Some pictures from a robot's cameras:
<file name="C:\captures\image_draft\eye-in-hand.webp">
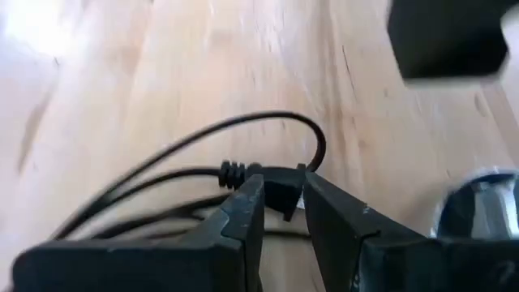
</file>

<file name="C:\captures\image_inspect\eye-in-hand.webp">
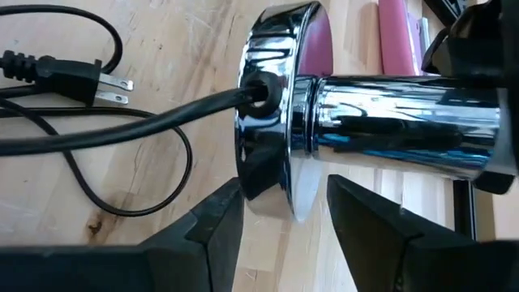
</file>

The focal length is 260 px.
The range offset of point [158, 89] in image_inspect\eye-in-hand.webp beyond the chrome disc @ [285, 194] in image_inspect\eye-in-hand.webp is 76 mm.
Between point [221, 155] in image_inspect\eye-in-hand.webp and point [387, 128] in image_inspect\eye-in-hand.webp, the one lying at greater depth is point [221, 155] in image_inspect\eye-in-hand.webp.
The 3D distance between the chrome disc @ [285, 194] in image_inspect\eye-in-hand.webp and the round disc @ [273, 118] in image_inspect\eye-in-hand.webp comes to 29 mm.
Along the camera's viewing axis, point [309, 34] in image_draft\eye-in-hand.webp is 180 mm out.
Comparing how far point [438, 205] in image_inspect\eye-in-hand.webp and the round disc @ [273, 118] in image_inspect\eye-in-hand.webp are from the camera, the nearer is the round disc @ [273, 118] in image_inspect\eye-in-hand.webp.
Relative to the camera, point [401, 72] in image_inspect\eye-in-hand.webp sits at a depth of 312 mm.
